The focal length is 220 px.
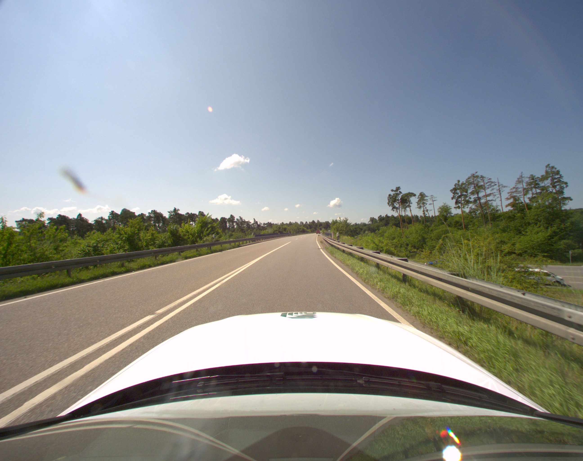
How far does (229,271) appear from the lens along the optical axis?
8437 millimetres

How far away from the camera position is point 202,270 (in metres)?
8.65

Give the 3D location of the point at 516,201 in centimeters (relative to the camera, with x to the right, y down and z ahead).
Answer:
(7361, -920, 7281)

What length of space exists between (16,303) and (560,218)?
8602 centimetres

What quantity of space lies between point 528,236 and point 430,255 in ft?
209

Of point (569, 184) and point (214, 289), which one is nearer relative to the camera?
point (214, 289)

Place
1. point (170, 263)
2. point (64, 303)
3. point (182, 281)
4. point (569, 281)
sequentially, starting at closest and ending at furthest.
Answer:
1. point (64, 303)
2. point (182, 281)
3. point (170, 263)
4. point (569, 281)

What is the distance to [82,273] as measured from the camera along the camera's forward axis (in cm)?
754

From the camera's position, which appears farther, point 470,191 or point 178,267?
point 470,191

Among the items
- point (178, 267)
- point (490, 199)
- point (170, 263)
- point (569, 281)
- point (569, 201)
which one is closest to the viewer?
point (178, 267)

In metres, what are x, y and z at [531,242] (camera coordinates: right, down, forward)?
(52.44, 3.02, 48.50)

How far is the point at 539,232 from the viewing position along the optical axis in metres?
48.9

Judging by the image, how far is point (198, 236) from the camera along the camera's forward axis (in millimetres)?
27729

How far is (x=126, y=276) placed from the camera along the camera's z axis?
785 centimetres

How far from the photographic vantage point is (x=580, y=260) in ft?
147

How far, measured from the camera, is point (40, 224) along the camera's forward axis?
9.63m

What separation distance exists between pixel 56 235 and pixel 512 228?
84.7 metres

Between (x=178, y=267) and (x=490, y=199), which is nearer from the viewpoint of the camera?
(x=178, y=267)

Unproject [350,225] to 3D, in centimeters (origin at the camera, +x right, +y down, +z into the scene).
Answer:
(1831, -128, 7216)

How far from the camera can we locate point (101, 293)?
5664mm

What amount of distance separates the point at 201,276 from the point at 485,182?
89.3 metres

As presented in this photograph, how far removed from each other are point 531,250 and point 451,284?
221 ft

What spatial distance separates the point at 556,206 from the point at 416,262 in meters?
77.5
